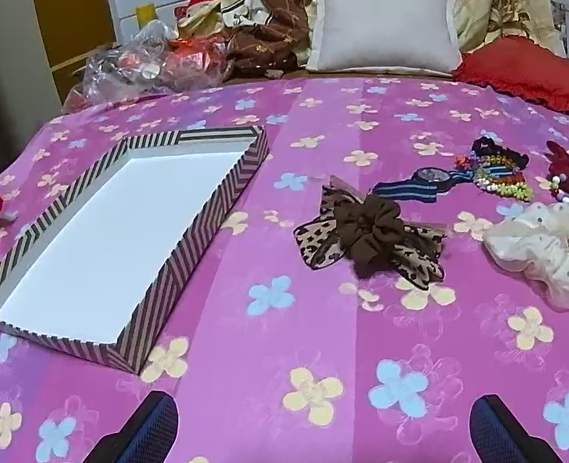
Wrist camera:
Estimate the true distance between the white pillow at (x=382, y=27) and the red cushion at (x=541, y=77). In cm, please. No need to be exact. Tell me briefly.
It's about 44 cm.
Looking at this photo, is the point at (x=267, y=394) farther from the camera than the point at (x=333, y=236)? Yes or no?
no
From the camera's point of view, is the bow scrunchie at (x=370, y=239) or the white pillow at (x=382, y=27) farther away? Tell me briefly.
Farther: the white pillow
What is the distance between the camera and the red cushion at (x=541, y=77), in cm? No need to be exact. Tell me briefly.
63 cm, roughly.
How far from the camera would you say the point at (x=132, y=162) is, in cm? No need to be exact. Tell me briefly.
It's 53 cm away.
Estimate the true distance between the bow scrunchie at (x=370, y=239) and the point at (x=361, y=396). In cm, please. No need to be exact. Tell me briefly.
My estimate is 11 cm.
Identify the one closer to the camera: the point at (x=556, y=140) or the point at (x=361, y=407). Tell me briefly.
The point at (x=361, y=407) is nearer the lens.
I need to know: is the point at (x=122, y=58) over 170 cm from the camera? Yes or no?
no
